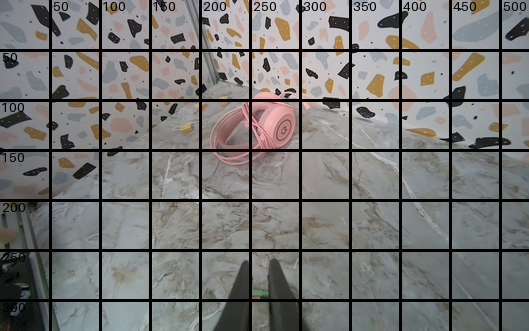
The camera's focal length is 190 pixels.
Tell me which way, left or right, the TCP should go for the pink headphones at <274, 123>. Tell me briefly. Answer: Right.
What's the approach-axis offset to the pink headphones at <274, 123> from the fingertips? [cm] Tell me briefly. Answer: 35 centimeters from the fingertips.
